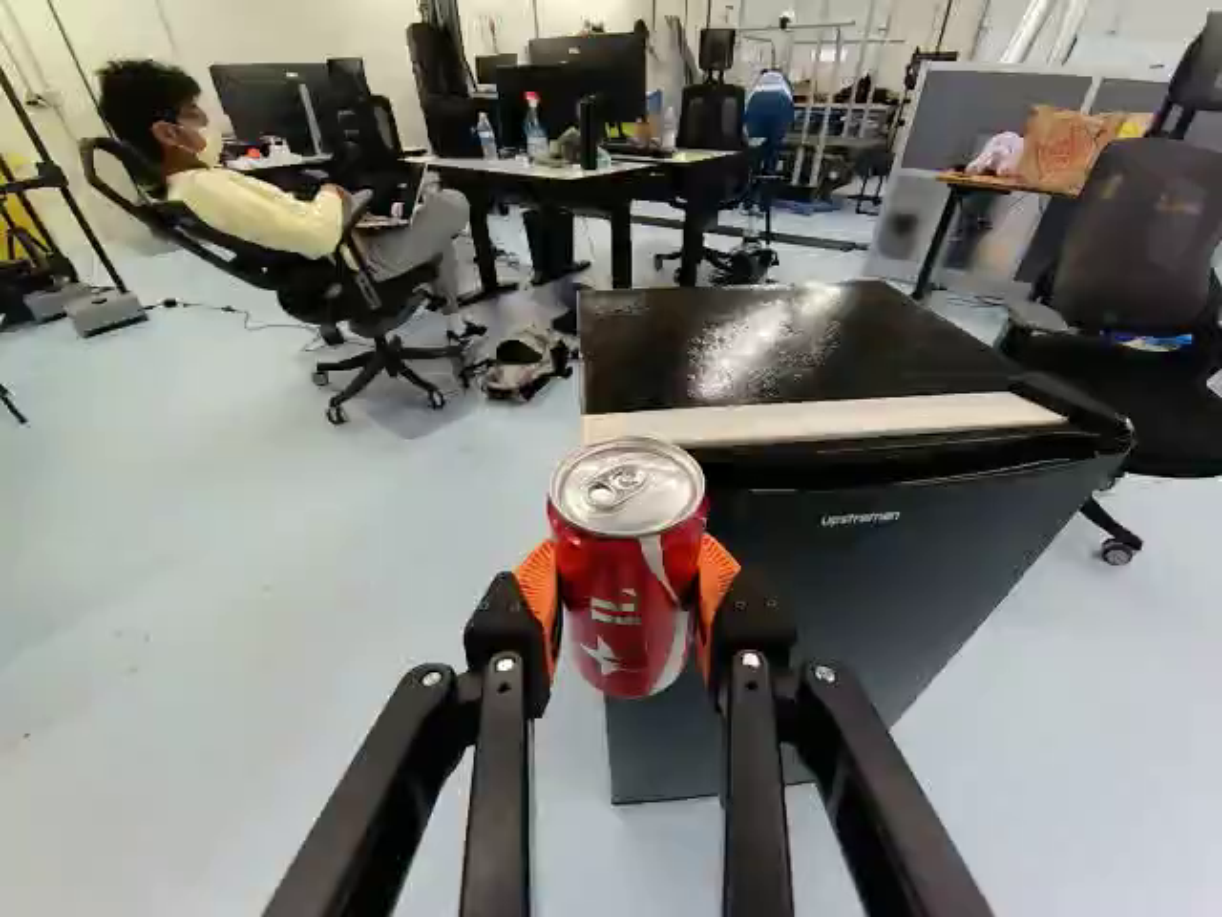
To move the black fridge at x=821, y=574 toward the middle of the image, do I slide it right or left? Left
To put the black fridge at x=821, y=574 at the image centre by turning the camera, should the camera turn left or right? Right
